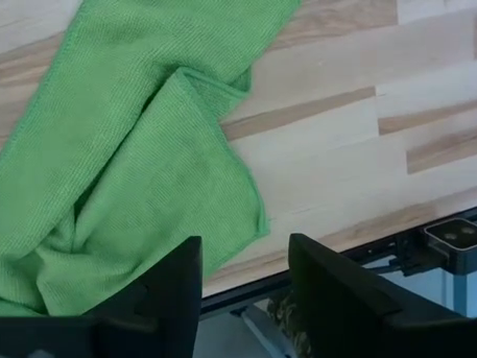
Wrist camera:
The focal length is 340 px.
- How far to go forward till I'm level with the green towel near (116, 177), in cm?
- About 12.2 cm.
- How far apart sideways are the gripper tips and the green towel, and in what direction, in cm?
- Left 7.6 cm.
